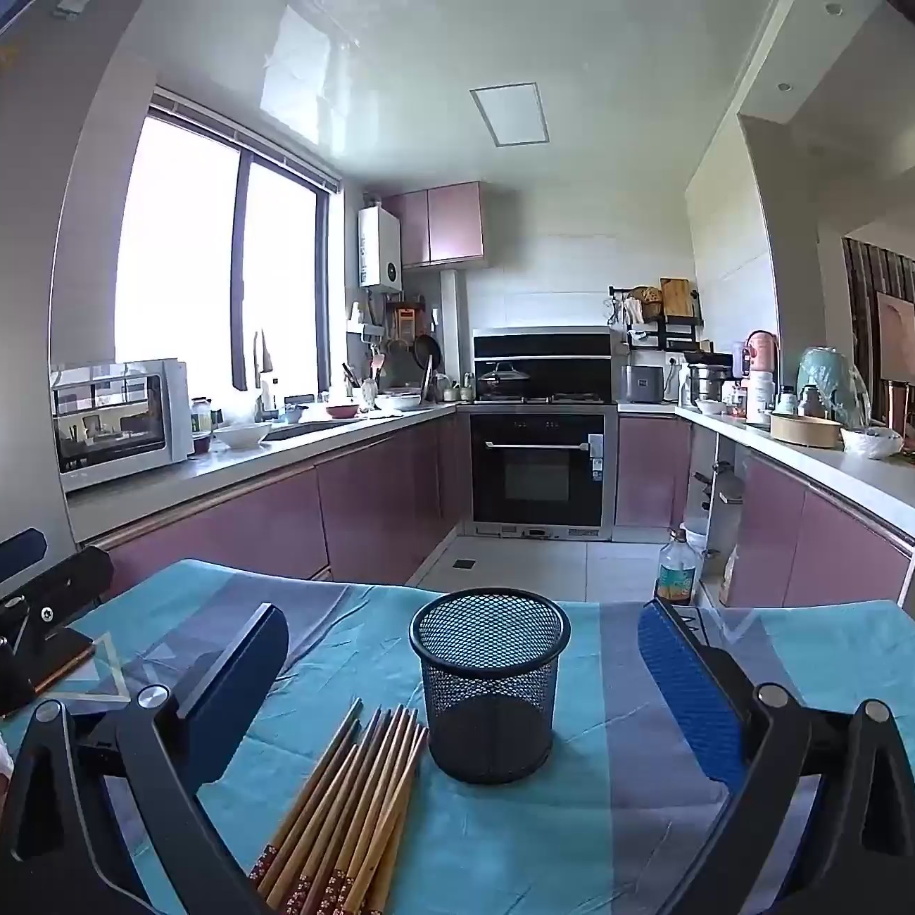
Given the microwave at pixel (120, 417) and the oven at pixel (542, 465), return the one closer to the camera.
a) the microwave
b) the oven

a

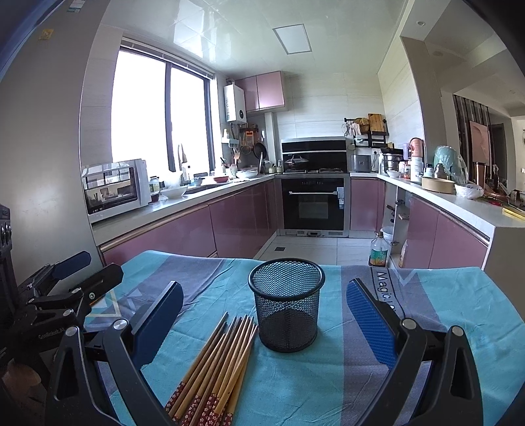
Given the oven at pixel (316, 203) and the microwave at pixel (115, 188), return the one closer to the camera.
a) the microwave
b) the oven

a

